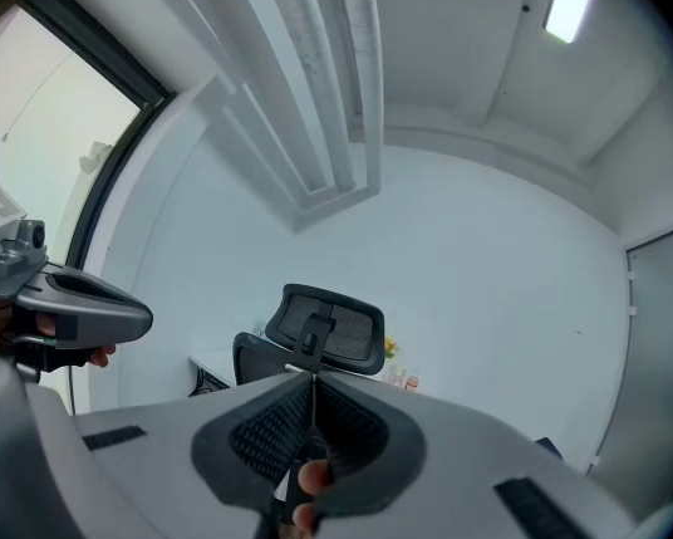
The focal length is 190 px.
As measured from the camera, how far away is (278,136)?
95.4 centimetres

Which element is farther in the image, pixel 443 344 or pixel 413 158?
pixel 413 158

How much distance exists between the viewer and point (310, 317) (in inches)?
16.67

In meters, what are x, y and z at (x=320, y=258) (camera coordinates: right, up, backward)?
(-0.104, 0.076, -1.255)

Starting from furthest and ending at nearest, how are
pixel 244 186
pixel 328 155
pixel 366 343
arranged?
pixel 328 155
pixel 244 186
pixel 366 343

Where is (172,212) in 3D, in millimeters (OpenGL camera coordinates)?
(-530, 196, -482)

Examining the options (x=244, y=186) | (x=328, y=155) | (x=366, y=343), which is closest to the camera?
(x=366, y=343)

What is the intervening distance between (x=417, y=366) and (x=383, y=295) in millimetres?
453

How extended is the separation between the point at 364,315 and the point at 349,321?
3.9 cm

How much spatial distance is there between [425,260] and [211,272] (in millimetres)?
1149

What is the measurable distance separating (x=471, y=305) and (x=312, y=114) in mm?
1380

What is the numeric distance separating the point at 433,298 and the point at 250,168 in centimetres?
120.5

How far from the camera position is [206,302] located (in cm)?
69.2

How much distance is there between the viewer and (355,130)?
1.607m

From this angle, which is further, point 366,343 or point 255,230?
point 255,230

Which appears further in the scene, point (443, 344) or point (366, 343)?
point (443, 344)

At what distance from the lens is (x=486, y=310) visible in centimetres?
97.4

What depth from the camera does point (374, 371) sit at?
43.3cm

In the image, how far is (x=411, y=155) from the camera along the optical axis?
52.65 inches

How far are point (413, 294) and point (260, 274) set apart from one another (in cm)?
90.9

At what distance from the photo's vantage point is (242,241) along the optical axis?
33.94 inches

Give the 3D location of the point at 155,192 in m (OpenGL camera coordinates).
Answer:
(-0.499, 0.227, -0.377)

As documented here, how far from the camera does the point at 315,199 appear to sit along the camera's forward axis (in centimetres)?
139.0
